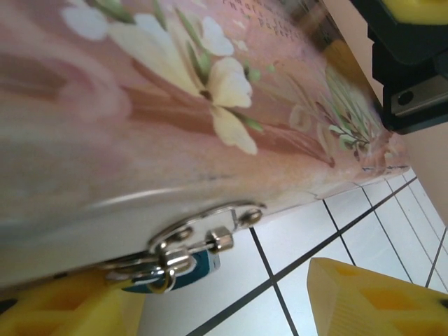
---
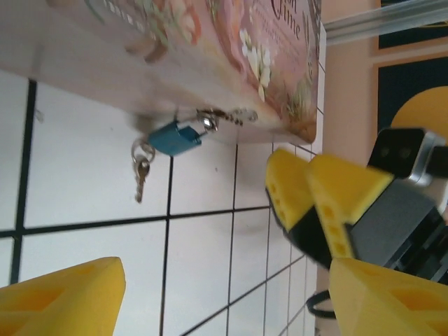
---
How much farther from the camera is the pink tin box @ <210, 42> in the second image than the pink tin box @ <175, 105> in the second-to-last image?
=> 6.7 centimeters
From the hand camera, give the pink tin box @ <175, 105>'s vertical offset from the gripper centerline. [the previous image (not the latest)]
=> Up by 6.2 centimeters
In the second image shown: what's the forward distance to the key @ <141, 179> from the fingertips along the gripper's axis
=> Approx. 9.7 centimeters
